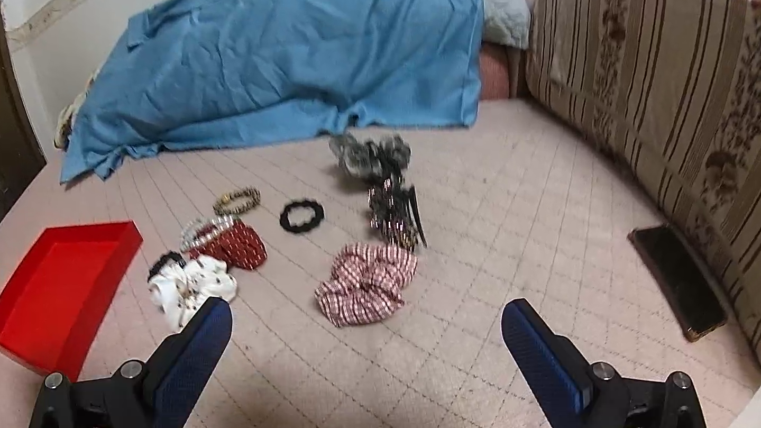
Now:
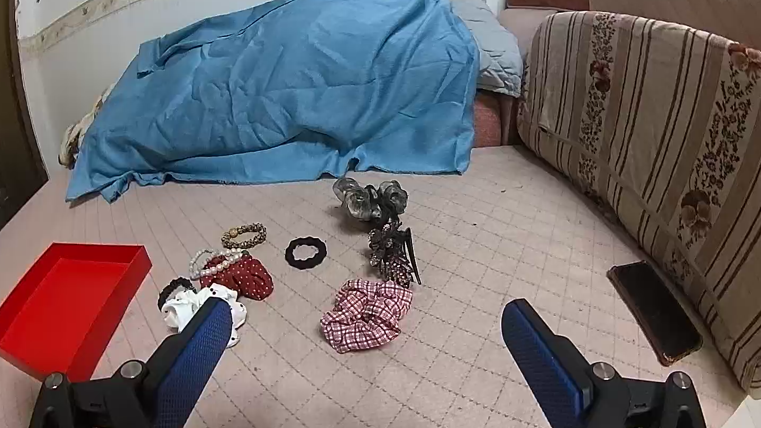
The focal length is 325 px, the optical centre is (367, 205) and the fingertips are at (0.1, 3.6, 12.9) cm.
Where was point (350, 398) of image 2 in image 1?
[348, 380]
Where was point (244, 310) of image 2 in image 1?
[234, 282]
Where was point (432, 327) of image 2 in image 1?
[440, 296]
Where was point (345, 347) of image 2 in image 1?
[343, 321]
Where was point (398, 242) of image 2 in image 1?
[401, 201]
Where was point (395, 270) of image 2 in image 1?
[398, 233]
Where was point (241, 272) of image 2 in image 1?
[232, 241]
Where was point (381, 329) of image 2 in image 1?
[382, 300]
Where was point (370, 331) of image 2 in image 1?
[370, 302]
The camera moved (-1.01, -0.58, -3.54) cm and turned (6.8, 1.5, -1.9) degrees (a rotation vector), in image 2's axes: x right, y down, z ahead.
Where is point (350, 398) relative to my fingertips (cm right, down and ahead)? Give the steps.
Match in image 1: (348, 380)
Lens distortion: too large to triangulate
Estimated depth ~ 23.8 cm
Right of the camera ~ -1.4 cm
Down from the camera ~ 16.1 cm
Offset = (right, down, depth) - fingertips = (-1.4, 16.1, 23.8) - (0.1, 3.6, 12.9) = (-1.5, 12.5, 10.9) cm
Would the fingertips close on that exact spot? no
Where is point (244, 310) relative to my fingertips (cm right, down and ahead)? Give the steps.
Match in image 1: (234, 282)
Lens distortion: small
Without the rotation = (234, 282) rotated by (-6.8, -1.5, 1.9) degrees = (216, 320)
Shift in x = 216 - 244 = -28 px
Pixels from centre = 216 - 367 = -151 px
Depth = (focal length * move right - pixels from centre * move ahead) / shift = (325 * (-1.01) - (-151) * (-3.54)) / (-28) = (-328.25 - 534.54) / (-28) = -862.79 / (-28) = 30.8 cm
Right of the camera ~ -12.8 cm
Down from the camera ~ 10.8 cm
Offset = (right, down, depth) - fingertips = (-12.8, 10.8, 30.8) - (0.1, 3.6, 12.9) = (-12.9, 7.2, 17.9) cm
Would the fingertips close on that exact spot? no
